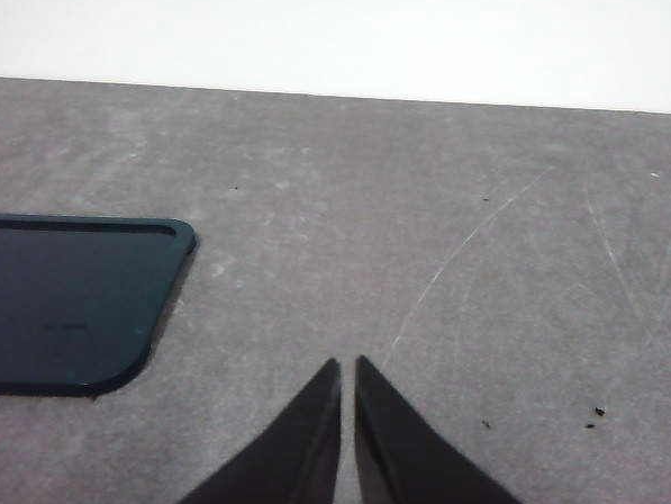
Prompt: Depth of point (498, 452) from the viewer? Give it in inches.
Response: 9.5 inches

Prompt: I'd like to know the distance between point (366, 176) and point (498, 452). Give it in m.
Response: 0.307 metres

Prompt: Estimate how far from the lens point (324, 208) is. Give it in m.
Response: 0.433 metres

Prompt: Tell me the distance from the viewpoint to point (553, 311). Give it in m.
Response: 0.332 metres

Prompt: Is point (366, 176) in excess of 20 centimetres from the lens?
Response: Yes

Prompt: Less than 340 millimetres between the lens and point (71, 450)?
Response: Yes

